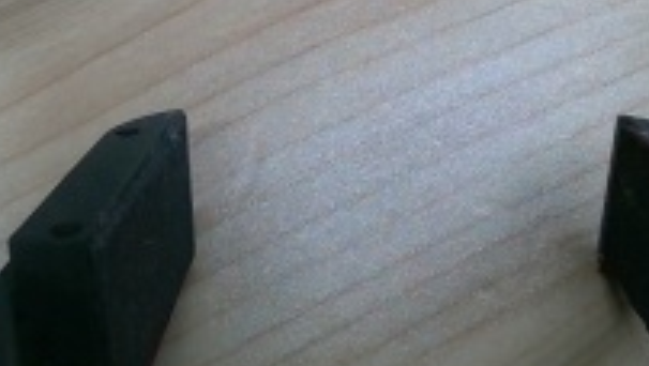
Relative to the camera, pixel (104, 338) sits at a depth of 0.067 m.
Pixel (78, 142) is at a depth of 0.115 m.
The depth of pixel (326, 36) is 0.124 m.
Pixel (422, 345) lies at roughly 0.101 m from the camera.
